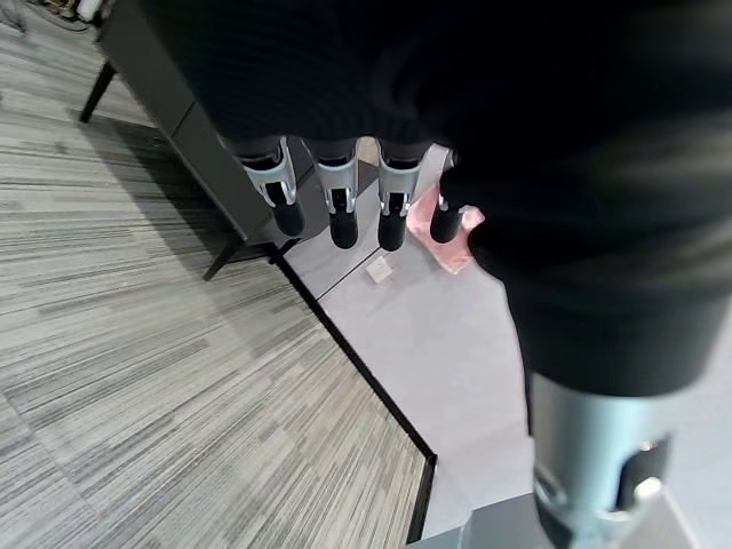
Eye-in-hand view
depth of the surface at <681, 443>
Depth: 829 millimetres.
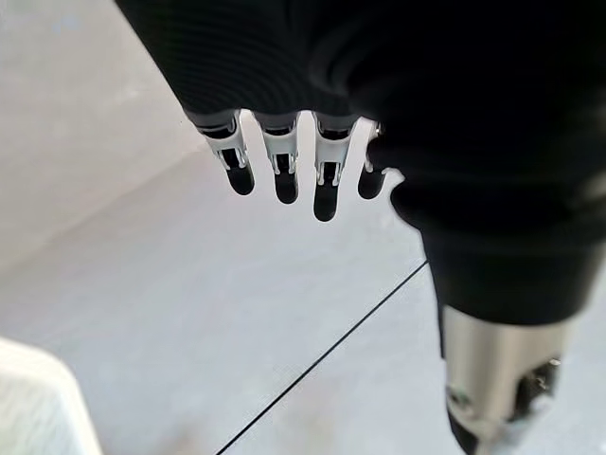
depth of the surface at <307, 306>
Depth: 536 millimetres.
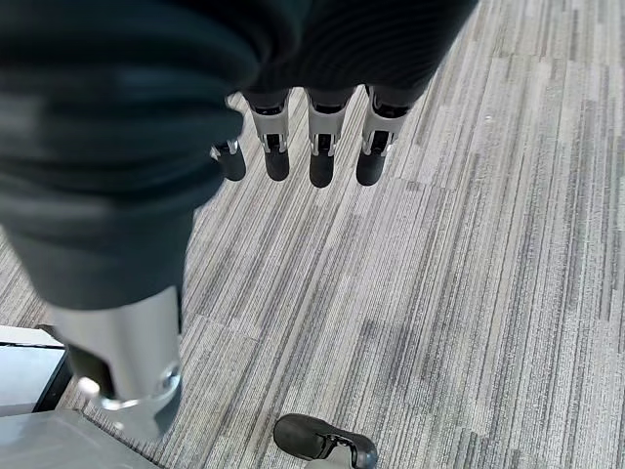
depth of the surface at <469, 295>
Depth: 625 millimetres.
